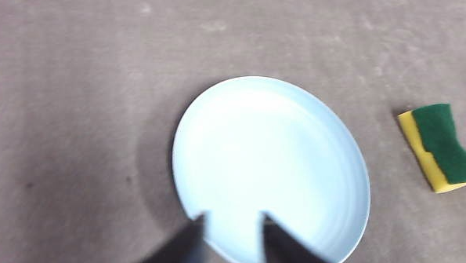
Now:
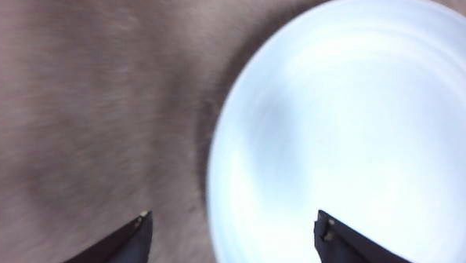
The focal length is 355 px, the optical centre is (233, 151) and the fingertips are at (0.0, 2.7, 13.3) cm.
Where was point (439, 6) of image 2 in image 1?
[298, 88]
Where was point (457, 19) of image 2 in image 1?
[310, 95]
